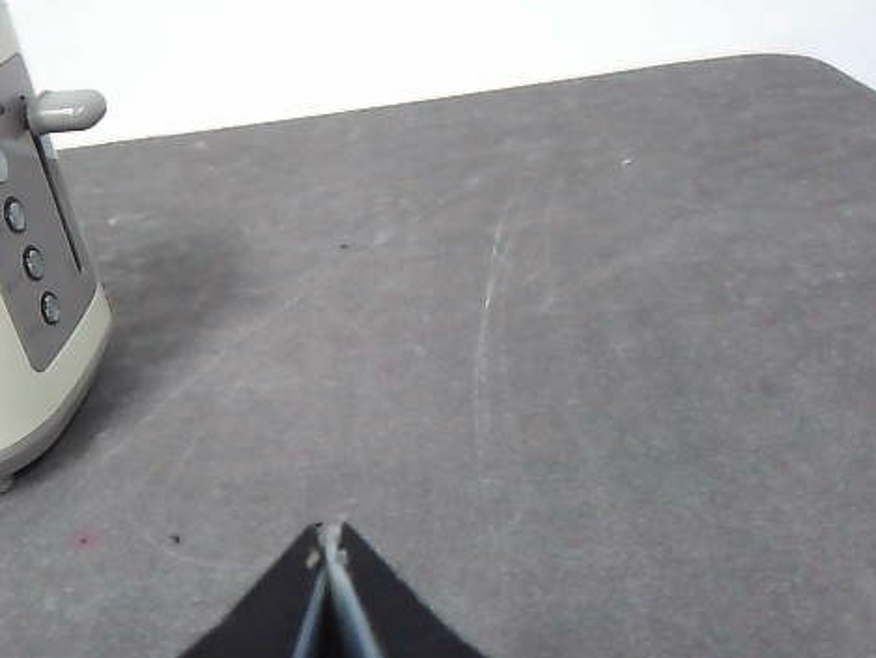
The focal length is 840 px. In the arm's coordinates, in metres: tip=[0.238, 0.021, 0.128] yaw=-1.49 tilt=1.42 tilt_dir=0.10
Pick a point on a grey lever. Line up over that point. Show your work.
Grey lever: pixel (58, 111)
Spot straight below the gripper: below the image
Gap right in the image: about -0.108 m
Gap up in the image: about 0.261 m
Image right, in the arm's axes = (cos(yaw), sin(yaw)) = (cos(-1.49), sin(-1.49)) = (0.081, -0.997)
Image up, in the arm's axes = (-sin(yaw), cos(yaw)) = (0.997, 0.081)
Move = gap right * image right + gap up * image up = -0.108 * (0.081, -0.997) + 0.261 * (0.997, 0.081) = (0.251, 0.129) m
New position = tip + move = (0.238, 0.021) + (0.251, 0.129) = (0.489, 0.150) m
Length of the move = sqrt(0.251^2 + 0.129^2) = 0.282 m
Lined up already (within 0.02 m)? 0.282 >= 0.02, so no
